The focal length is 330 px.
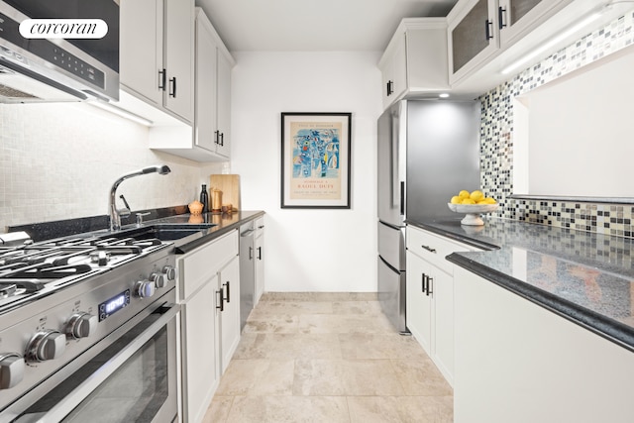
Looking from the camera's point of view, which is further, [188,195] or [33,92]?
[188,195]

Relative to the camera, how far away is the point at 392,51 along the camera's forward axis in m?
2.91

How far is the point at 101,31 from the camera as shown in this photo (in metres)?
0.94

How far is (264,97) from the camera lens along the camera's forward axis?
3432 mm

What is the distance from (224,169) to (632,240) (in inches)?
124

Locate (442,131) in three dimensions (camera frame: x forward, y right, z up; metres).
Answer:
(2.54, 0.97, 0.62)

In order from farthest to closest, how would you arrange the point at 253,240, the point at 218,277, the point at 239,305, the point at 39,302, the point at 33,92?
the point at 253,240, the point at 239,305, the point at 218,277, the point at 33,92, the point at 39,302

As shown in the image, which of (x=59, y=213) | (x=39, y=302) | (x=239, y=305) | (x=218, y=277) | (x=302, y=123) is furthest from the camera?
(x=302, y=123)

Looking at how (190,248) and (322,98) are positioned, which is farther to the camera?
(322,98)

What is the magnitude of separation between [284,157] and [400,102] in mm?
1347

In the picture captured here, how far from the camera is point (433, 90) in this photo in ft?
8.38

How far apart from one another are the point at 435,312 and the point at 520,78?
1633mm

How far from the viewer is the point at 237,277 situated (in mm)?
2238

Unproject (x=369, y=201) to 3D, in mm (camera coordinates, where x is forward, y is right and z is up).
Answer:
(3443, 558, 104)

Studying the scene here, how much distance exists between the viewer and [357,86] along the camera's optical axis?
342 centimetres

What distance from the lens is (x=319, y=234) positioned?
11.4 ft

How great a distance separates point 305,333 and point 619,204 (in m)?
2.10

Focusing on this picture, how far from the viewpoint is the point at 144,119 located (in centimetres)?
205

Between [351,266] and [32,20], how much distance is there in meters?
3.03

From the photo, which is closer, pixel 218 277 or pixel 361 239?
pixel 218 277

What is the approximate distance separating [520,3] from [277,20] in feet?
6.24

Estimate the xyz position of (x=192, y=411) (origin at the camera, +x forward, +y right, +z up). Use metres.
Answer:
(1.41, -0.53, -0.86)

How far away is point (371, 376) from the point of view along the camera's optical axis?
1998mm
